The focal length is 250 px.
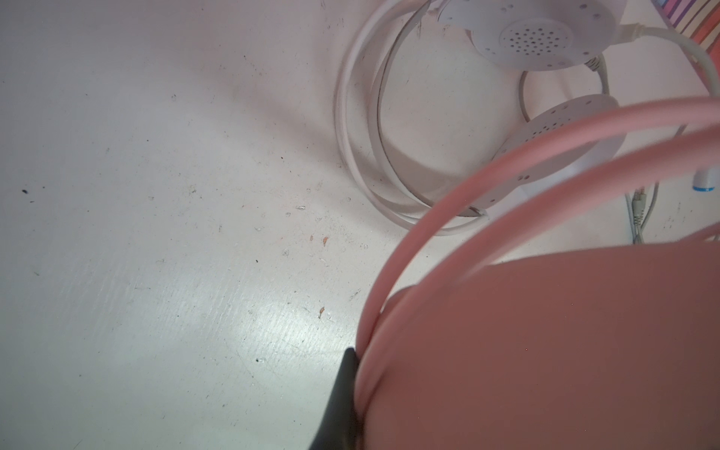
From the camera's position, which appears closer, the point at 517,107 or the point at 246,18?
the point at 246,18

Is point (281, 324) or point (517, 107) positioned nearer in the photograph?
point (281, 324)

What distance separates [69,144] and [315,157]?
16.0cm

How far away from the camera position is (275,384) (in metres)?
0.234

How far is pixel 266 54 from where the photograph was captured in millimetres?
192

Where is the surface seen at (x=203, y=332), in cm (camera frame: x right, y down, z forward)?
(-13.1, 8.6, 20.8)

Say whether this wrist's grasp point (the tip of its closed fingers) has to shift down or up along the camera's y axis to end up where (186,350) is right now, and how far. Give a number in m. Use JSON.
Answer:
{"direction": "down", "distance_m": 0.048}

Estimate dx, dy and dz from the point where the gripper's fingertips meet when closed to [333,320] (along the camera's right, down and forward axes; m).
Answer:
(-0.027, 0.038, 0.148)

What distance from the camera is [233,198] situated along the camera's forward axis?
200 mm

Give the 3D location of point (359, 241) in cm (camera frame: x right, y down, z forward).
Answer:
(-0.3, 1.8, 23.8)

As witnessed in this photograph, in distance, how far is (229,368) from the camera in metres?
0.219

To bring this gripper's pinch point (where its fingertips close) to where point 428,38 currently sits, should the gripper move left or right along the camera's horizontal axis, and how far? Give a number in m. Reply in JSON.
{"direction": "right", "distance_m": 0.061}

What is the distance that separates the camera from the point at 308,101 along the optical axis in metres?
0.206

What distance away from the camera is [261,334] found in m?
0.223

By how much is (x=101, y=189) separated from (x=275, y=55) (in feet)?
0.496

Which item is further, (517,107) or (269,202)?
(517,107)

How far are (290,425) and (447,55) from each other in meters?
0.364

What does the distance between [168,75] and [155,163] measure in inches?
2.29

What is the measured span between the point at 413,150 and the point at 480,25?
0.105 metres

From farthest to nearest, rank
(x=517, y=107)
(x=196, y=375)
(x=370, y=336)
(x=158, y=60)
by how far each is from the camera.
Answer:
(x=517, y=107) → (x=196, y=375) → (x=158, y=60) → (x=370, y=336)

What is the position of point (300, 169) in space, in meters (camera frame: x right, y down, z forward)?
(-0.051, -0.040, 0.212)

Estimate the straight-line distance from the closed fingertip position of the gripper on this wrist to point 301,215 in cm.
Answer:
14.5

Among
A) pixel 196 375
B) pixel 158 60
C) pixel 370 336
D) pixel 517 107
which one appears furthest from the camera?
pixel 517 107

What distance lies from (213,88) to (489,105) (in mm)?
252

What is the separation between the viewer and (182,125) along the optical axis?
182mm

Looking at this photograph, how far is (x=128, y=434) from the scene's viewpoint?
202mm

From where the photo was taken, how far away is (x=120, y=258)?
0.600 ft
